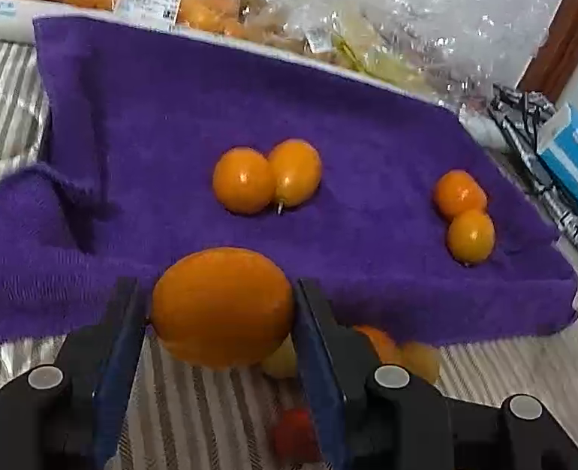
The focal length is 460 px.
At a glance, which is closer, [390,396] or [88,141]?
[390,396]

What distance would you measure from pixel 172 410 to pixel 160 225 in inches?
3.53

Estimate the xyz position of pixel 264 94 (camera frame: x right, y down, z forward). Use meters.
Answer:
(-0.017, -0.102, 0.327)

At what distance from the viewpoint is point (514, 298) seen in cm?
24.5

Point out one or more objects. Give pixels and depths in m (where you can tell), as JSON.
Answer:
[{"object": "smooth orange fruit", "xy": [222, 305], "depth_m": 0.106}, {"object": "purple towel", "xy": [284, 131]}]

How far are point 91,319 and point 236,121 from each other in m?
0.185

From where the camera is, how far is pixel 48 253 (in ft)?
0.453

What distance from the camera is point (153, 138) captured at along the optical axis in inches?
10.00

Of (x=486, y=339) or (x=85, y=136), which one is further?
(x=486, y=339)

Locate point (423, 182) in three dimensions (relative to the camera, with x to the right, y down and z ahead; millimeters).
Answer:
(106, -38, 348)

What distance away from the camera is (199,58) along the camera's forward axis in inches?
11.70

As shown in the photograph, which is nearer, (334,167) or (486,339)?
(486,339)

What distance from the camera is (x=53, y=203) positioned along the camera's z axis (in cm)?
15.7

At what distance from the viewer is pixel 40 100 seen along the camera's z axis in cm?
24.4

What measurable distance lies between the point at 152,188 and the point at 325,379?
0.168 meters

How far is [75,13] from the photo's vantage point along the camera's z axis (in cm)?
26.8

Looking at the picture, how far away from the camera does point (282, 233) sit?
0.800 ft

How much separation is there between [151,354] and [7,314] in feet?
0.191
